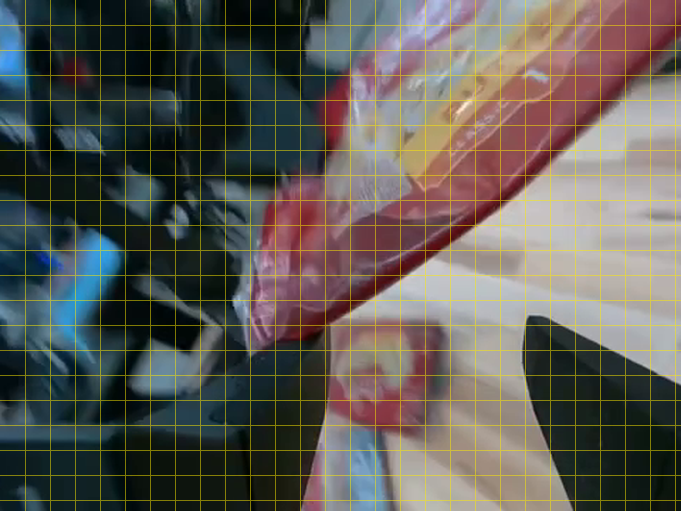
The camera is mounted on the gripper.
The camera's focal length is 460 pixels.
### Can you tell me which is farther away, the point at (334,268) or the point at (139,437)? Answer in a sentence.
Between the point at (334,268) and the point at (139,437), the greater distance from the camera belongs to the point at (334,268).

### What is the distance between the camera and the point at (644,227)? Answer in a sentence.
The depth of the point at (644,227) is 33.8 cm.

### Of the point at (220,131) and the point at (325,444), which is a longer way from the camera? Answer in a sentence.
From the camera's viewpoint, the farther of the point at (220,131) and the point at (325,444) is the point at (325,444).

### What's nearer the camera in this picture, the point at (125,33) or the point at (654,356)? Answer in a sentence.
Comparing the point at (125,33) with the point at (654,356), the nearer to the camera is the point at (125,33).

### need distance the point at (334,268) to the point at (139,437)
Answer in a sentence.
The real-world distance between the point at (334,268) and the point at (139,437) is approximately 6.2 cm.

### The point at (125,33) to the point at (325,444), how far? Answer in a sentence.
Measured in 3D, the distance from the point at (125,33) to the point at (325,444) is 39.4 cm.

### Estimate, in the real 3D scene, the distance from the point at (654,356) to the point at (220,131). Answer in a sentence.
A string stretched from the point at (654,356) to the point at (220,131) would measure 30.8 cm.

